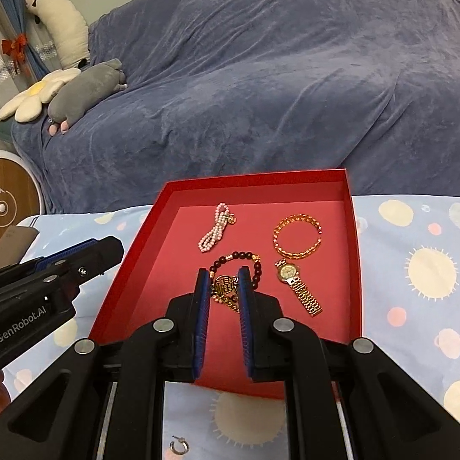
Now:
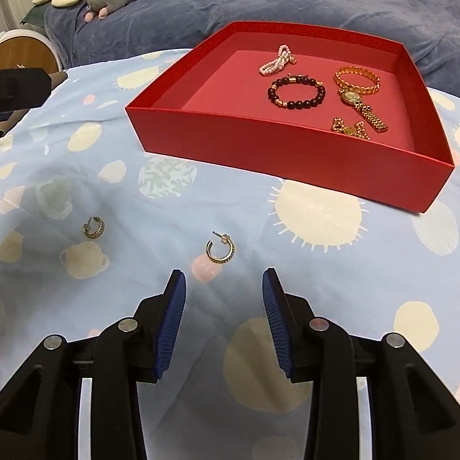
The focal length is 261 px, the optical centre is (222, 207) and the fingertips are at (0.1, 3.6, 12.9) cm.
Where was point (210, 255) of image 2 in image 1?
[173, 450]
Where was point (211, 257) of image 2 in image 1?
[174, 452]
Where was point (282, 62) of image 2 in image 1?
[219, 230]
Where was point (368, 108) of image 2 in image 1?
[304, 287]
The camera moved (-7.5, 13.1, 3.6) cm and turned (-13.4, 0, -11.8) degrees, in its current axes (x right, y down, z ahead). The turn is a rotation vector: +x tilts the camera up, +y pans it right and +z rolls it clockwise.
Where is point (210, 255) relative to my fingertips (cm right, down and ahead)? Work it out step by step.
Match in image 1: (173, 450)
Lens distortion: too large to triangulate
Depth: about 15.8 cm
Right of the camera = (x - centre x) * depth / focal length = (210 - 222) * 15.8 / 261 = -0.7 cm
Down from the camera = (y - centre y) * depth / focal length = (255 - 207) * 15.8 / 261 = 2.9 cm
Offset = (right, down, depth) - fingertips = (-0.7, 2.9, 15.8) - (0.1, 3.6, 12.9) = (-0.8, -0.7, 2.9) cm
Between the fingers? no
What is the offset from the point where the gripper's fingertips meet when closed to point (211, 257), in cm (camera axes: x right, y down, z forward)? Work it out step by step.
Match in image 1: (174, 452)
Lens distortion: too large to triangulate
Depth: about 15.7 cm
Right of the camera = (x - centre x) * depth / focal length = (211 - 222) * 15.7 / 261 = -0.7 cm
Down from the camera = (y - centre y) * depth / focal length = (257 - 207) * 15.7 / 261 = 3.0 cm
Offset = (right, down, depth) - fingertips = (-0.7, 3.0, 15.7) - (0.1, 3.6, 12.9) = (-0.8, -0.6, 2.8) cm
Between the fingers? no
